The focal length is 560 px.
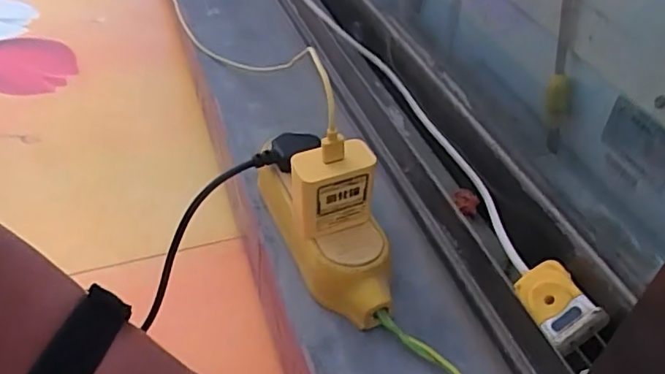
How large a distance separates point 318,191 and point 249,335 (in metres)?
0.188

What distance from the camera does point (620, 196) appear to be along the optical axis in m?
0.443

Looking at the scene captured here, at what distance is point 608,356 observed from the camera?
265 mm

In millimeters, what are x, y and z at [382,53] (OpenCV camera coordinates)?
(48, -127, 537)

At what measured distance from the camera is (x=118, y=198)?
616 mm

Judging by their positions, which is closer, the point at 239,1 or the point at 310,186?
the point at 310,186

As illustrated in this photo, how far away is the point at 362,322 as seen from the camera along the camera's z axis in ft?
1.174

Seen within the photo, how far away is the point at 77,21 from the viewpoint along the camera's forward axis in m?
0.857

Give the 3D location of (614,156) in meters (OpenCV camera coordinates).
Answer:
(0.224, -0.024, 0.449)

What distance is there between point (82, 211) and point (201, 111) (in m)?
0.173

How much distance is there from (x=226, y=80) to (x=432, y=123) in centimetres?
23.6

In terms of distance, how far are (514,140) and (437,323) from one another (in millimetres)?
233

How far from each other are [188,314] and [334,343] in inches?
7.13

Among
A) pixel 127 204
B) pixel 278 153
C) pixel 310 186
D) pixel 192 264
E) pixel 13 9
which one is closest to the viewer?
pixel 310 186

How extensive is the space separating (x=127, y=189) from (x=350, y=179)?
35.5cm

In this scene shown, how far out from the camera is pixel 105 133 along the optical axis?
2.282 feet

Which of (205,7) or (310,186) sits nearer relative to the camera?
(310,186)

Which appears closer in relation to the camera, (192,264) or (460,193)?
(460,193)

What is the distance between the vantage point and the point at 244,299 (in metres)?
0.498

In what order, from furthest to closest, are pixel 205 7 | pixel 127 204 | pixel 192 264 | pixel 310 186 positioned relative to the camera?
pixel 205 7 > pixel 127 204 > pixel 192 264 > pixel 310 186

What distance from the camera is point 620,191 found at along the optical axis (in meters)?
0.443

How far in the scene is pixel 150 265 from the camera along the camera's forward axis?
0.529 metres

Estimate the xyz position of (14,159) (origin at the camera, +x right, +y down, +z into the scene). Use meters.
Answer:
(-0.349, -0.030, 0.620)
